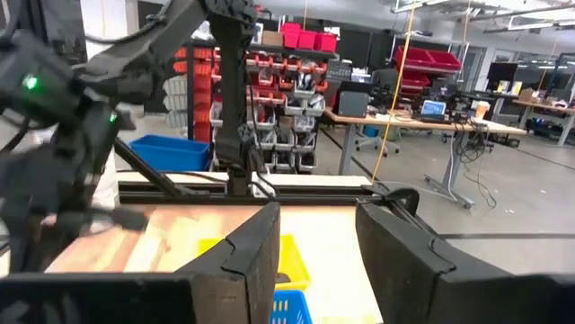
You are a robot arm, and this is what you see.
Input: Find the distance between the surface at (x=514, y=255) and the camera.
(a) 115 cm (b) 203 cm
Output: (b) 203 cm
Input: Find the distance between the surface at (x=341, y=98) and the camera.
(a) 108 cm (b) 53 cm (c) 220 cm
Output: (c) 220 cm
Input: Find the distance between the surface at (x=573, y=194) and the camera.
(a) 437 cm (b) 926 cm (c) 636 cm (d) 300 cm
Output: (d) 300 cm
